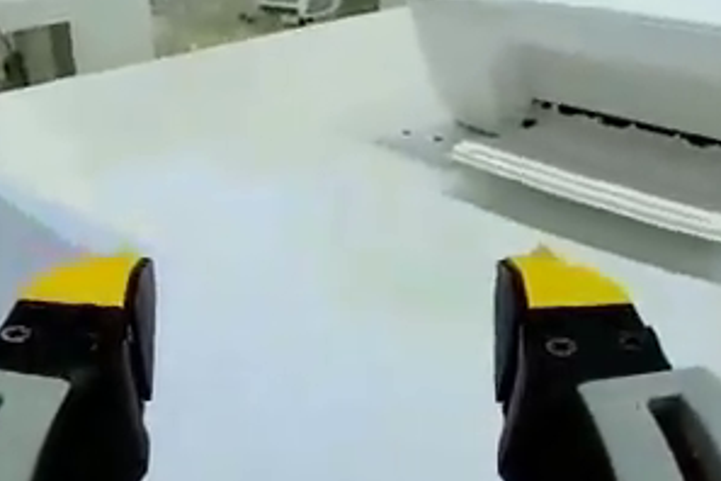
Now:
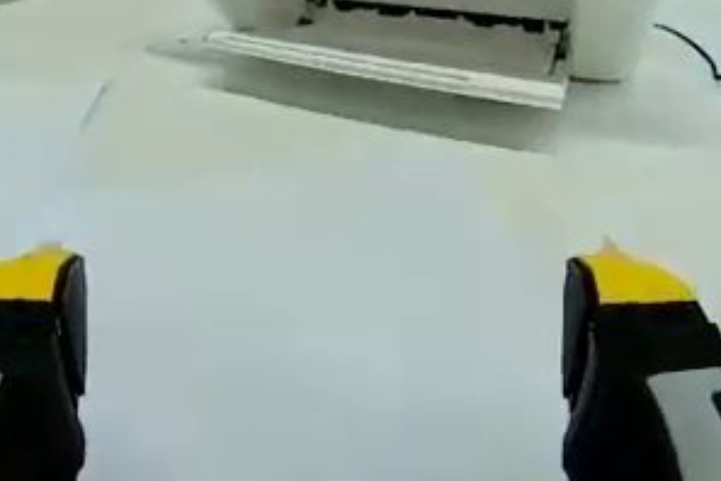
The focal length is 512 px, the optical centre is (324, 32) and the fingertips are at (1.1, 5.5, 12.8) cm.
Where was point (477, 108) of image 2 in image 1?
[699, 244]
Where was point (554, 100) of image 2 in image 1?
out of view
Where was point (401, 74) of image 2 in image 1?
[637, 208]
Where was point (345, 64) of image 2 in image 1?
[583, 191]
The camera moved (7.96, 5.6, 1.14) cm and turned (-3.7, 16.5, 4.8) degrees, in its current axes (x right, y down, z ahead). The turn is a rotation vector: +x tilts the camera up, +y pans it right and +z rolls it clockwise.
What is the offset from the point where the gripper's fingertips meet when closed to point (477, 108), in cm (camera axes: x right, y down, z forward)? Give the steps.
Match in image 1: (699, 244)
Lens distortion: too large to triangulate
Depth by eye ≈ 32.6 cm
Right of the camera ≈ 10.1 cm
Down from the camera ≈ 5.0 cm
Offset = (right, down, depth) - fingertips = (10.1, 5.0, 32.6) - (1.1, 5.5, 12.8) = (9.0, -0.5, 19.8) cm
Between the fingers? no
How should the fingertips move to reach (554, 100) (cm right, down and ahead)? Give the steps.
Match in image 1: out of view, so can't triangulate
Depth by eye ≈ 26.7 cm
Right of the camera ≈ 13.0 cm
Down from the camera ≈ 3.9 cm
Offset = (right, down, depth) - fingertips = (13.0, 3.9, 26.7) - (1.1, 5.5, 12.8) = (11.9, -1.6, 13.9) cm
Between the fingers? no
